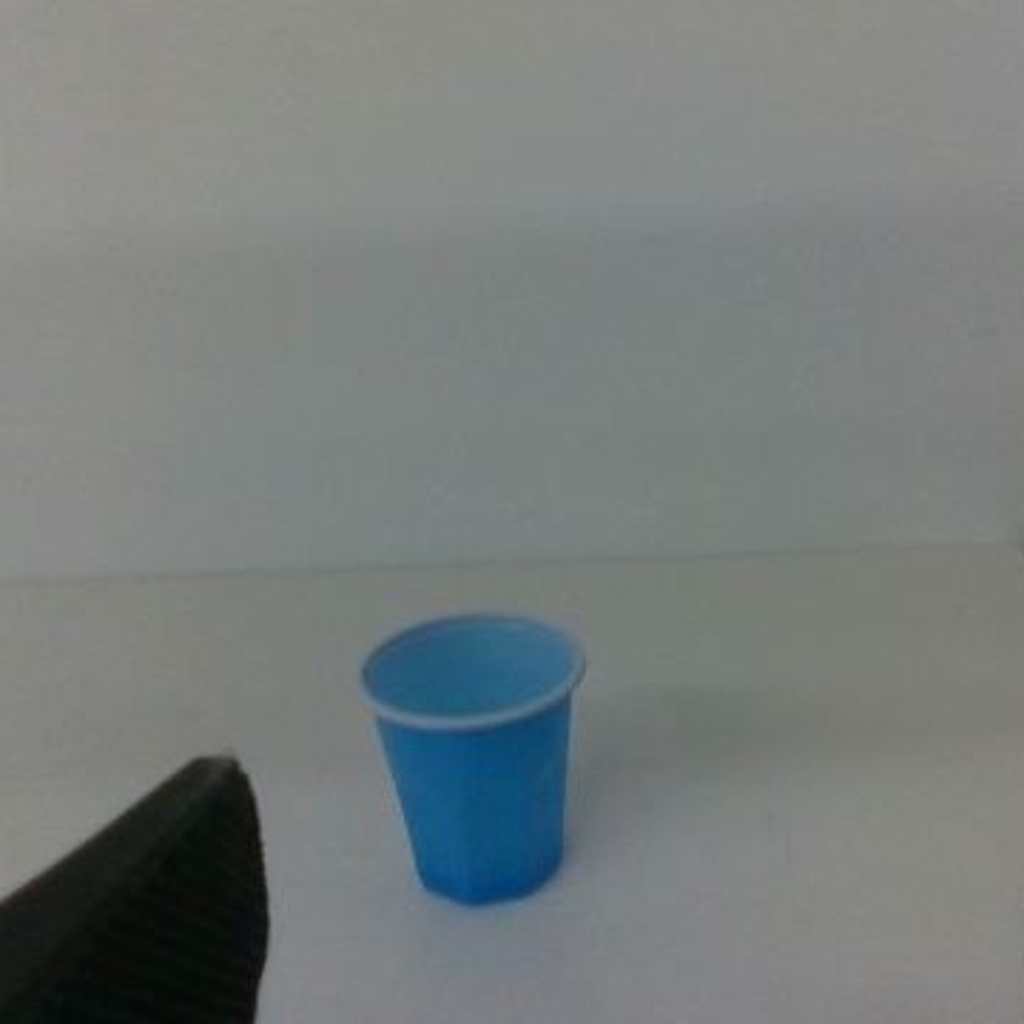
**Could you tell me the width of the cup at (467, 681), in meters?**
Around 0.054 metres

